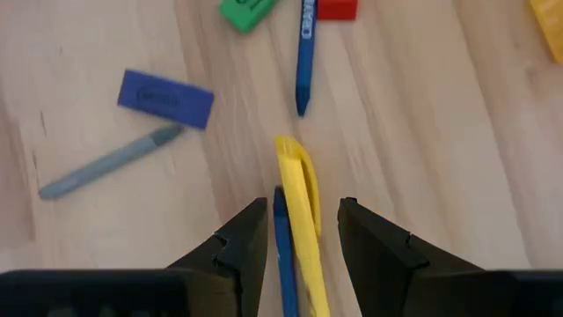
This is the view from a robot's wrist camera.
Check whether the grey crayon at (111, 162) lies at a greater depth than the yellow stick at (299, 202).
Yes
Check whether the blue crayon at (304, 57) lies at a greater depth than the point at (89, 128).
No
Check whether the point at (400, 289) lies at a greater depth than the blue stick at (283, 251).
No
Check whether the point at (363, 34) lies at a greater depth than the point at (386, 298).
Yes
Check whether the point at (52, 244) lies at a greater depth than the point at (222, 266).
Yes
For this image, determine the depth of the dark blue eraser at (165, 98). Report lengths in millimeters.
Roughly 154mm
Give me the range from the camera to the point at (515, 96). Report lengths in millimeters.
Roughly 140mm
